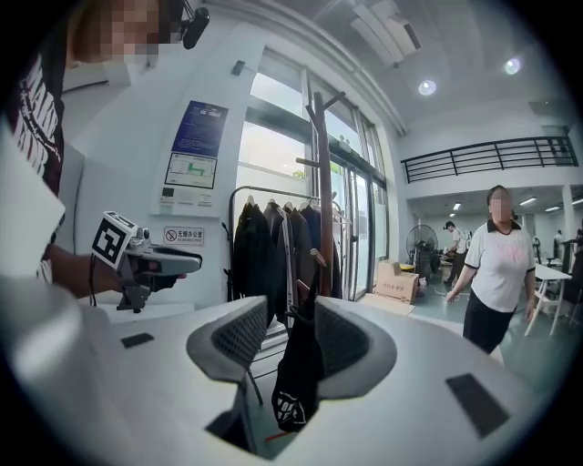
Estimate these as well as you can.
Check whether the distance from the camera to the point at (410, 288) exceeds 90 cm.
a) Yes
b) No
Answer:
a
